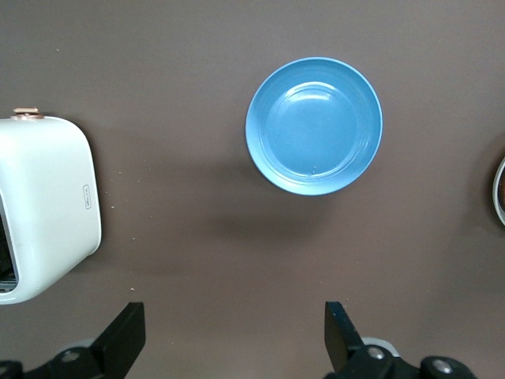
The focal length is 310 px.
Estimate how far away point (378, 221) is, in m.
0.508
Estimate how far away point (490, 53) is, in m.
0.434
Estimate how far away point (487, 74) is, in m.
0.442
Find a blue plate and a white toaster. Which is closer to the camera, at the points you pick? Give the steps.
Blue plate: pixel (314, 120), depth ~ 46.2 cm
White toaster: pixel (50, 211), depth ~ 38.5 cm
Comparison: 38.5 < 46.2
Answer: white toaster
